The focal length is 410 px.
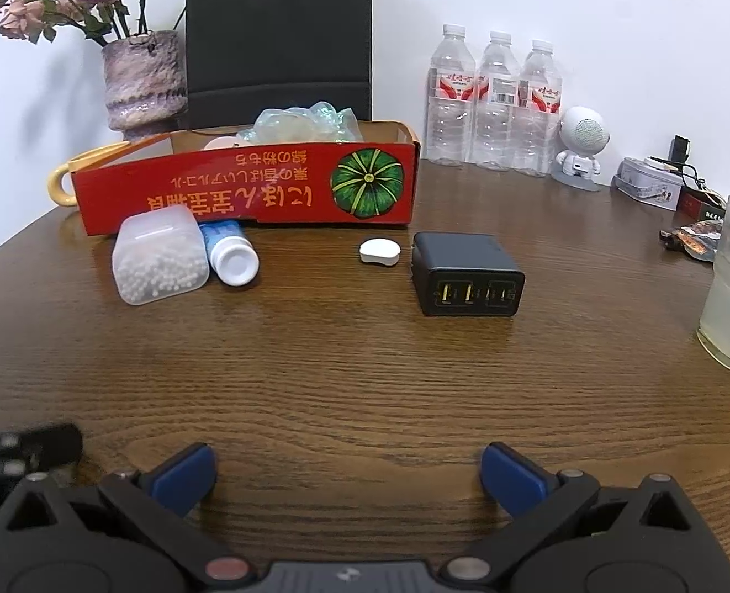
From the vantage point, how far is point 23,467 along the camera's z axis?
0.312 feet

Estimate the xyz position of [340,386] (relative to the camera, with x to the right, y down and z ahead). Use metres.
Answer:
(-0.011, 0.041, 0.186)

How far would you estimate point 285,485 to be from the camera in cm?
13.9

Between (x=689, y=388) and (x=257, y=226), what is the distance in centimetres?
35.6

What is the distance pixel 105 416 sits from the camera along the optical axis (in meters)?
0.16

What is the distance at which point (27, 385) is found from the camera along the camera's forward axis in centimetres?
17.6

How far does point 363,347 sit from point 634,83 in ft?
2.27

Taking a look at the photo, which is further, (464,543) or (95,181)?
(95,181)

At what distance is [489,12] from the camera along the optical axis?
503mm

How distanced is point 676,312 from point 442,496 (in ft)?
0.85

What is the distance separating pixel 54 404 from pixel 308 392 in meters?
0.14

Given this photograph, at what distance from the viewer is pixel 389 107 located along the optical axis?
1.979 feet

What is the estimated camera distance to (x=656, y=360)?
0.21m

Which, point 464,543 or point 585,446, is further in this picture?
point 585,446

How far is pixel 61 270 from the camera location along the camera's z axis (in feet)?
0.99

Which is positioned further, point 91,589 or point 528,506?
point 528,506

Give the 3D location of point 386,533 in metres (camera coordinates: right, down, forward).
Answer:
(0.008, 0.080, 0.123)
